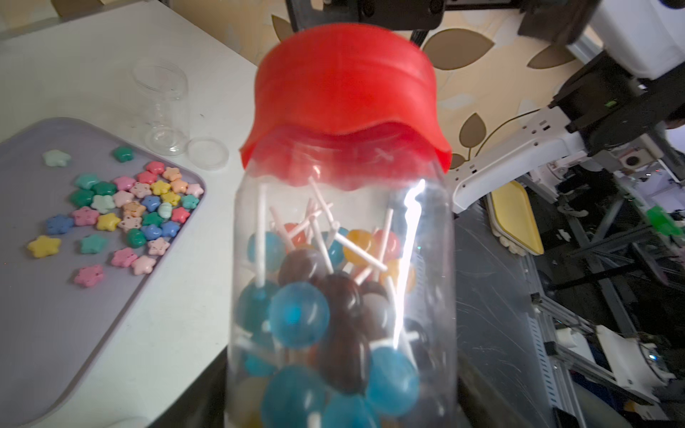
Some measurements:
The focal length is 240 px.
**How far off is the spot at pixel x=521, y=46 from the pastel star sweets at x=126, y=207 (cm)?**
about 79.1 centimeters

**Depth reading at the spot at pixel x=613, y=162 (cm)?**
about 64.4 centimeters

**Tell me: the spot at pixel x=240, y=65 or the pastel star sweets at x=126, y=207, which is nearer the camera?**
the pastel star sweets at x=126, y=207

